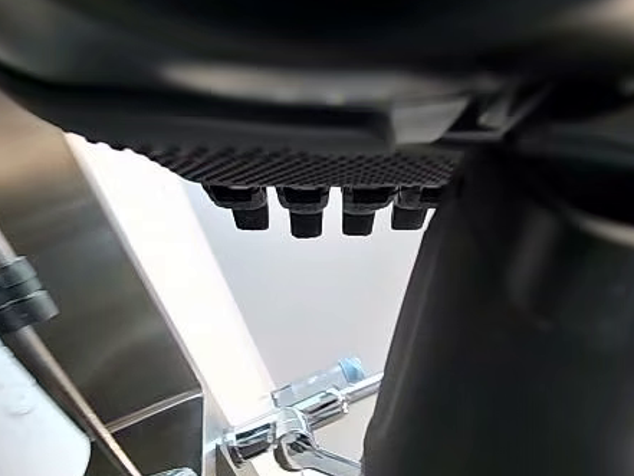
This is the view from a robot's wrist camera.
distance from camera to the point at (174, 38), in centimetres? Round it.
5 centimetres
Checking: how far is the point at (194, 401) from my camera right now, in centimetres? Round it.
43 centimetres
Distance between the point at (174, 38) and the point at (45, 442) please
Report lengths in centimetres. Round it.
18 centimetres
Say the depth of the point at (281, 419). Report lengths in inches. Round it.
17 inches
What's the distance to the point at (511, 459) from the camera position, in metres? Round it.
0.05 metres
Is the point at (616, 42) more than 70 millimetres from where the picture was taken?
No
